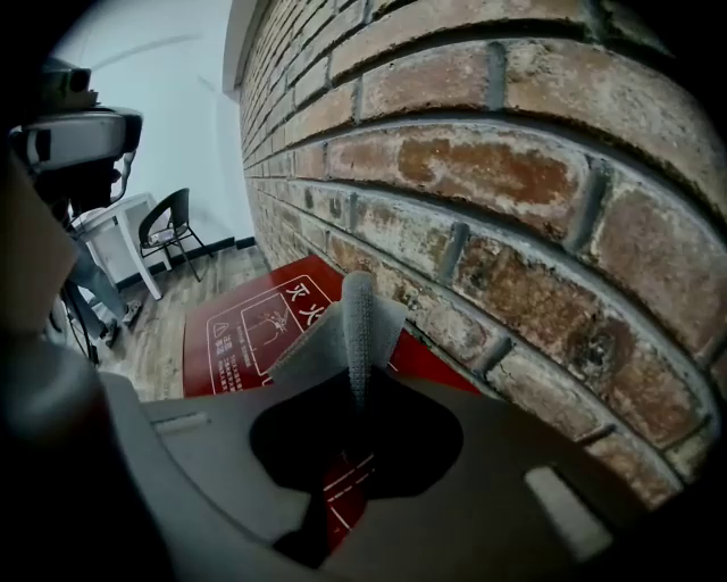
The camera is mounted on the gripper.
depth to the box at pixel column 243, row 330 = 5.5 in.
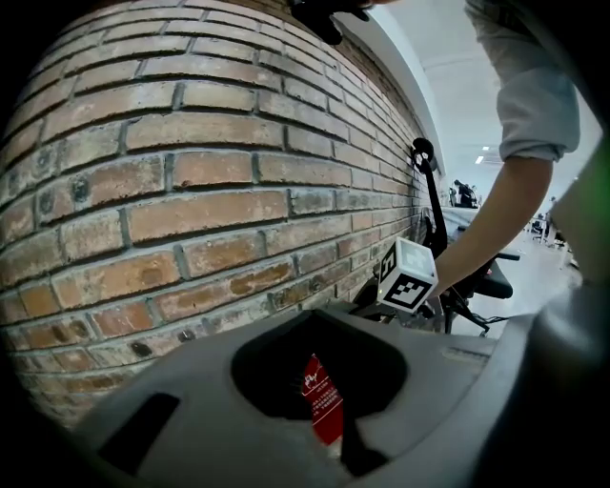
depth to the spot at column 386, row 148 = 17.8 in.
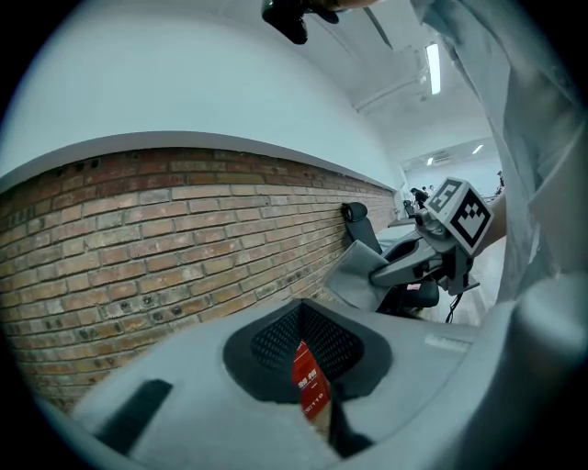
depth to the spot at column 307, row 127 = 28.9 in.
